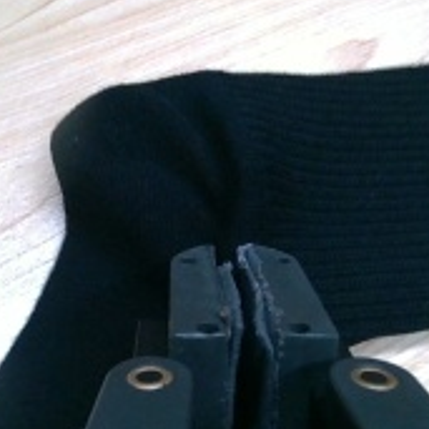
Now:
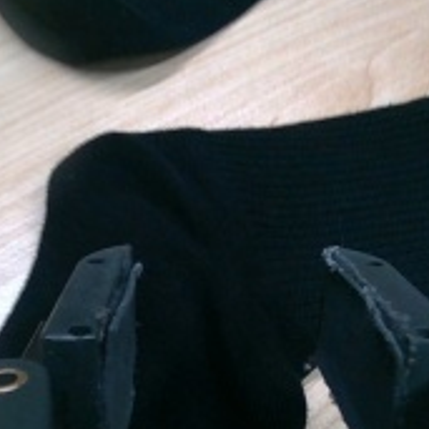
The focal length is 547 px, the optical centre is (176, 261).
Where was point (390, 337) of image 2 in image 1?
on the gripper
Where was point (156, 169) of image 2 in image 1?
moved
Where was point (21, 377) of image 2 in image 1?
on the gripper
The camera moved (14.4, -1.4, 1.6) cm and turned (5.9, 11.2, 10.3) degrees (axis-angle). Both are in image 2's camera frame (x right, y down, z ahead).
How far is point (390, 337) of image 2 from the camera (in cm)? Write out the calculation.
Same point in image 1: it moves with the camera, so can't triangulate
Depth by eye ≈ 7.5 cm
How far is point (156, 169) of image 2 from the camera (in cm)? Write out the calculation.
Same point in image 1: it moved, so can't triangulate
Depth by eye ≈ 14.8 cm
